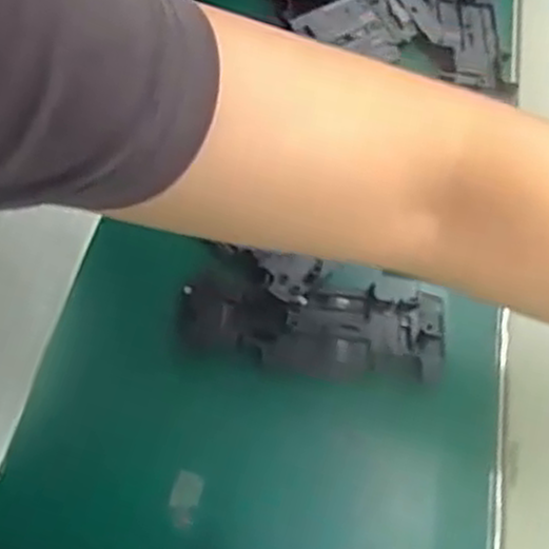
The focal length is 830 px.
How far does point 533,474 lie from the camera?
40.2cm

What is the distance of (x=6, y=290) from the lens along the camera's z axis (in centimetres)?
38.4

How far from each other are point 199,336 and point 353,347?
2.94 inches

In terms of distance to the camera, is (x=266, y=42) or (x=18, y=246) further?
(x=18, y=246)

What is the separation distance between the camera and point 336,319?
0.411 meters

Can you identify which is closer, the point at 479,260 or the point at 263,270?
the point at 479,260

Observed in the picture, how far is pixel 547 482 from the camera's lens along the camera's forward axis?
1.318 ft

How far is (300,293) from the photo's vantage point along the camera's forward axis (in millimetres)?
410

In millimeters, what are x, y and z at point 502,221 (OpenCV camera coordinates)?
(79, -19, 290)

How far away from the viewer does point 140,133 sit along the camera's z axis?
233mm

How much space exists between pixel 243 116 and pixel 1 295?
188 millimetres

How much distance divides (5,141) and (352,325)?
225 millimetres

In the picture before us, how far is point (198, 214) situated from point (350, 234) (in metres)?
0.055

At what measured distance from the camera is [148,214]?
28.5 centimetres

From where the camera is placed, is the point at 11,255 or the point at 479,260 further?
the point at 11,255

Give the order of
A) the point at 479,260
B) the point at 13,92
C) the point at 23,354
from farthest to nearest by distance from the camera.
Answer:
the point at 23,354 → the point at 479,260 → the point at 13,92

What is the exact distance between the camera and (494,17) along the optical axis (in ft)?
1.703

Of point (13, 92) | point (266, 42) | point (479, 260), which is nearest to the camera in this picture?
point (13, 92)

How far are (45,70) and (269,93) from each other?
0.228 ft

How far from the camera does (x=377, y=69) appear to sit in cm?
28.5

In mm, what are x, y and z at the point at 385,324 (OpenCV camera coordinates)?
(55, 24, 414)

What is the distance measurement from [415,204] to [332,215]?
0.029 metres

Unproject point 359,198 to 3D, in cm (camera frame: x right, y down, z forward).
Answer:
(2.9, -2.6, 28.0)
